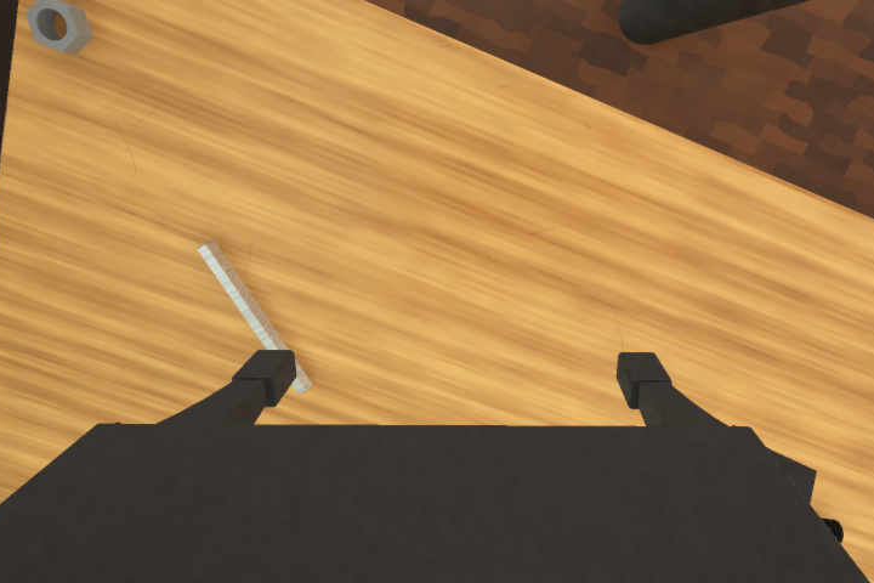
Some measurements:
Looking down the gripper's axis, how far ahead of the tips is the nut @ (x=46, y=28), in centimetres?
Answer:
Counting only the direction the gripper points, the nut @ (x=46, y=28) is ahead of the jaw tips by 8.6 cm.
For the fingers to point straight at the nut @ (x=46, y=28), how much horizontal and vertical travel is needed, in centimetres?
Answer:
Before approaching the nut @ (x=46, y=28), the arm must first move 15.2 cm left and 9.4 cm up.
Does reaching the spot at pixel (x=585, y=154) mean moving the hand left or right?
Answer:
In this image, the spot at pixel (x=585, y=154) sits on the gripper's right.
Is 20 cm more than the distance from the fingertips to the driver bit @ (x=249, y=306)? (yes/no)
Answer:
yes
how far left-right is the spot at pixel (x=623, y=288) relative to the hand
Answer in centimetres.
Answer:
Taken left-right from the claw, the spot at pixel (x=623, y=288) is located 6.5 cm right.
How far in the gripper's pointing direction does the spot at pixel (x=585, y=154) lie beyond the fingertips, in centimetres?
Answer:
The gripper's remaining advance to be level with the spot at pixel (x=585, y=154) is 8.7 cm.
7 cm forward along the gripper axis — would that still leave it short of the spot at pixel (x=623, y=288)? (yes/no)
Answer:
yes
